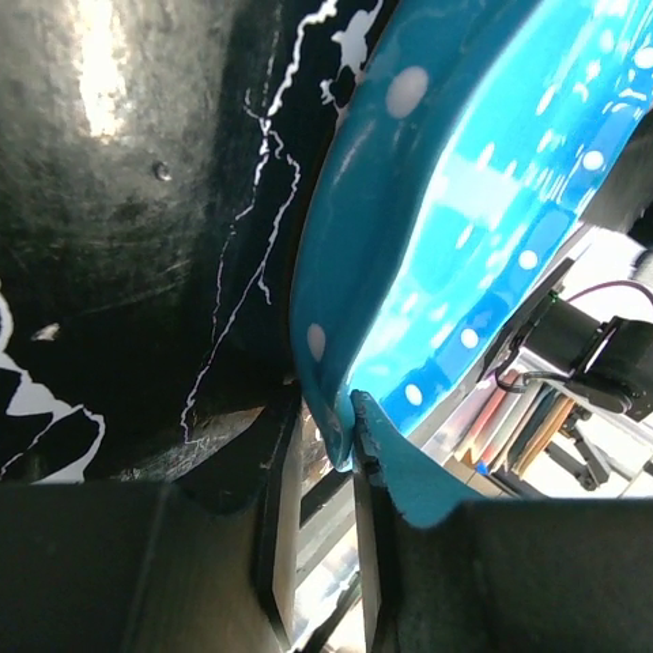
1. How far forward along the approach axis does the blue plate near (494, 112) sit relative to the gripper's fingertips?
Roughly 4.8 cm
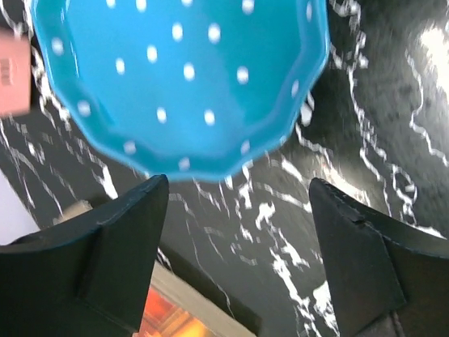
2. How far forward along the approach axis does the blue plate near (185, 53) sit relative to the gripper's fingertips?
Roughly 9.5 cm
